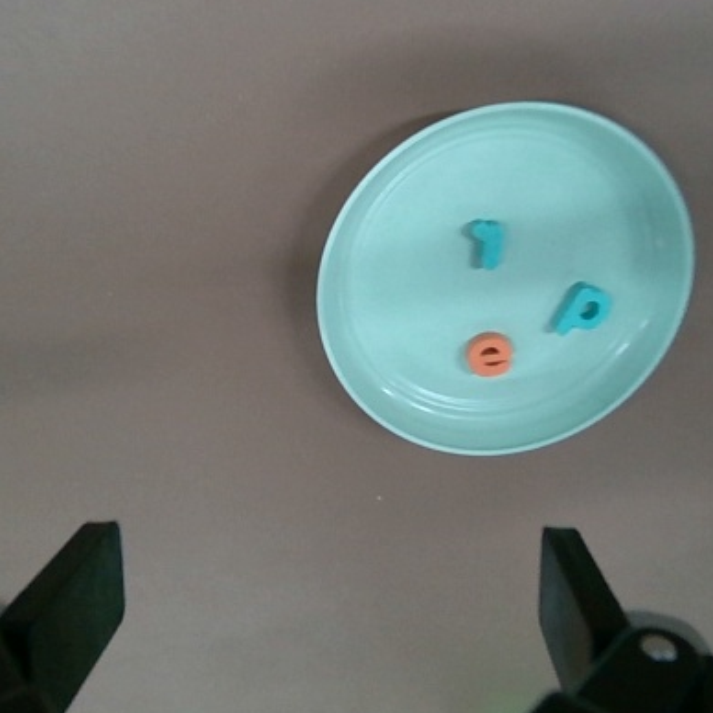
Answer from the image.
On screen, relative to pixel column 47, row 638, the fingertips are higher.
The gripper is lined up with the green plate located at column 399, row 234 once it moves 0.020 m to the right and 0.061 m up.
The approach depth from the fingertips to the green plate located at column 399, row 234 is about 0.212 m.
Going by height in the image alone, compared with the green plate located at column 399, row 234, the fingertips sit lower.
